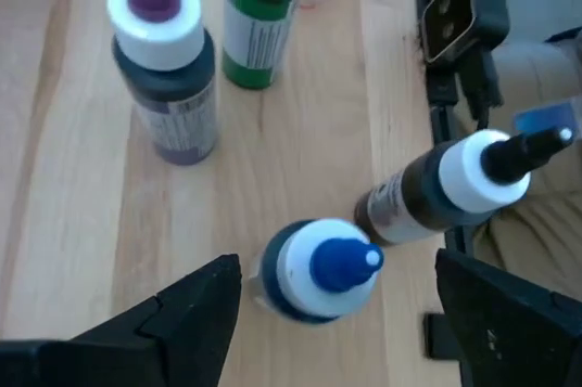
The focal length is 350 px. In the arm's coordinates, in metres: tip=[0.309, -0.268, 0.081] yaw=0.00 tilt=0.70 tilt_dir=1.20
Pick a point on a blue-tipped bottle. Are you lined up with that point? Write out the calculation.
Blue-tipped bottle: at (317, 267)
Where the gripper would land if it went straight down: (336, 260)
Offset right in the picture ≈ -0.011 m
Offset up in the picture ≈ -0.004 m
Picture right, in the arm's axes = (cos(yaw), sin(yaw)) = (cos(0.00), sin(0.00)) = (1.000, 0.000)
Picture up, in the arm's axes = (-sin(yaw), cos(yaw)) = (0.000, 1.000)
Move = offset right · picture right + offset up · picture up = -0.011 · (1.000, 0.000) + (-0.004) · (0.000, 1.000) = (-0.011, -0.004) m
New position = tip + move = (0.309, -0.268) + (-0.011, -0.004) = (0.298, -0.272) m
Length of the move = √((-0.011)² + (-0.004)²) = 0.012 m
Lined up (within 0.02 m)? 0.012 < 0.02, so yes
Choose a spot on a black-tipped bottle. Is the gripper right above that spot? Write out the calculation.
Black-tipped bottle: at (447, 189)
Where the gripper would land if it went straight down: (336, 260)
Offset right in the picture ≈ 0.043 m
Offset up in the picture ≈ 0.027 m
Picture right, in the arm's axes = (cos(yaw), sin(yaw)) = (cos(0.00), sin(0.00)) = (1.000, 0.000)
Picture up, in the arm's axes = (-sin(yaw), cos(yaw)) = (0.000, 1.000)
Move = offset right · picture right + offset up · picture up = 0.043 · (1.000, 0.000) + 0.027 · (0.000, 1.000) = (0.043, 0.027) m
New position = tip + move = (0.309, -0.268) + (0.043, 0.027) = (0.352, -0.241) m
Length of the move = √(0.043² + 0.027²) = 0.051 m
Lined up (within 0.02 m)? 0.051 ≥ 0.02, so no
